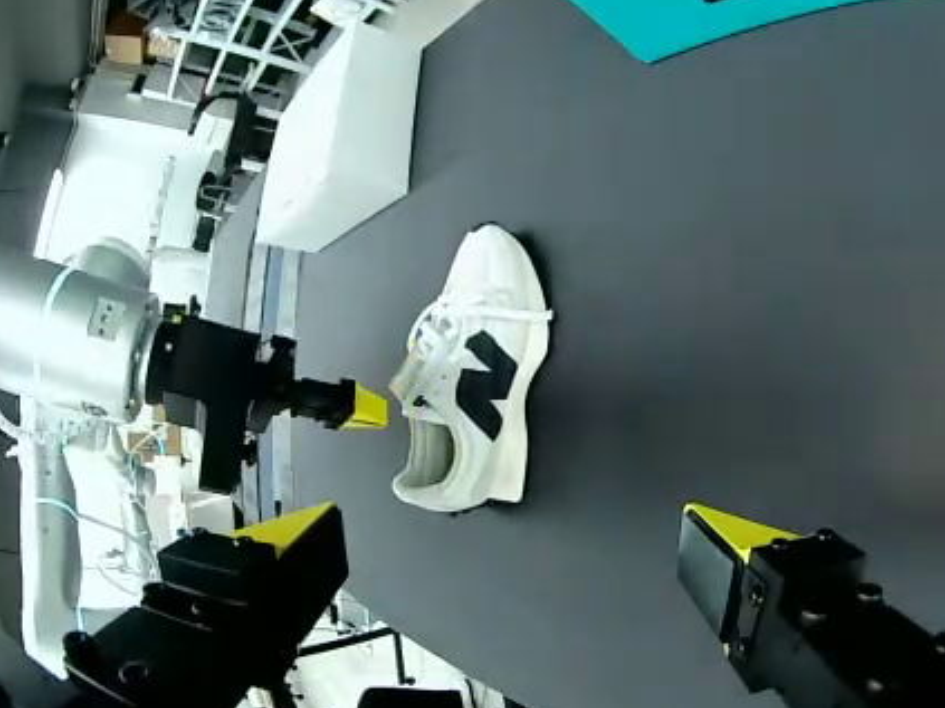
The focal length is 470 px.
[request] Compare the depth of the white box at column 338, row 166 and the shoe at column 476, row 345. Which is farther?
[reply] the white box
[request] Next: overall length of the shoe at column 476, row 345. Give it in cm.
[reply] 28.3 cm
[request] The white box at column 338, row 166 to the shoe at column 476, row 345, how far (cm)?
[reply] 36.1 cm
